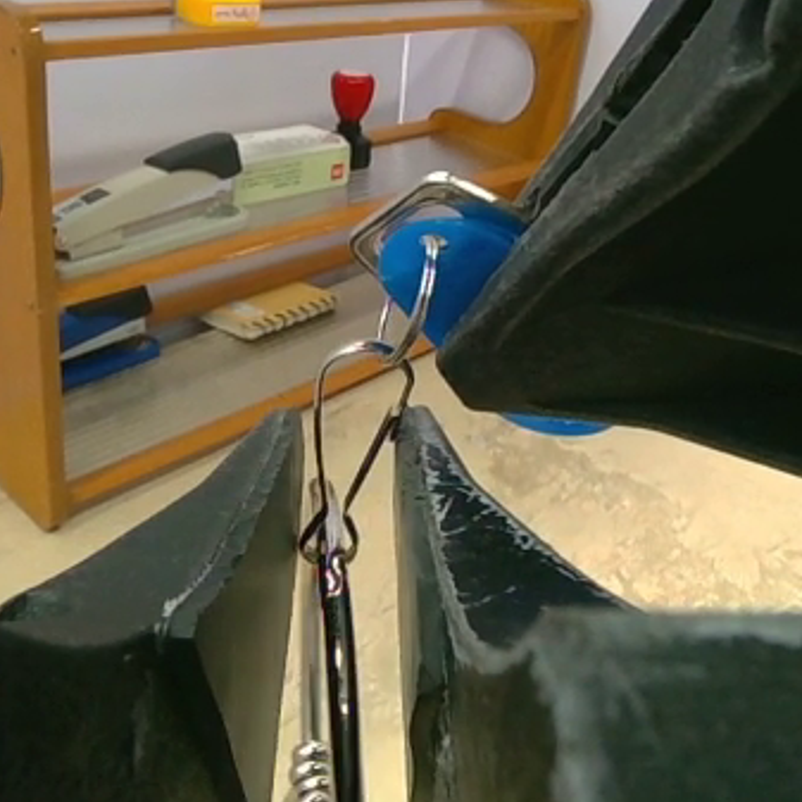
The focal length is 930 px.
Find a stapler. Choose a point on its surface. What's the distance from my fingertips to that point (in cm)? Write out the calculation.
Where the fingertips would meet: at (348, 428), depth ≈ 14.8 cm
Stapler: at (174, 203), depth ≈ 57.9 cm
Ahead = object depth − fingertip depth = 57.9 − 14.8 = 43.1 cm
Right of the fingertips ≈ -13.2 cm
Down from the fingertips ≈ -6.8 cm
Total distance = √(ahead² + right² + down²) = √(43.1² + (-13.2)² + (-6.8)²) = 45.6 cm
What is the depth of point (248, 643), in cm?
8.6
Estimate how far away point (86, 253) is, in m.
0.53
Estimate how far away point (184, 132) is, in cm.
74.3
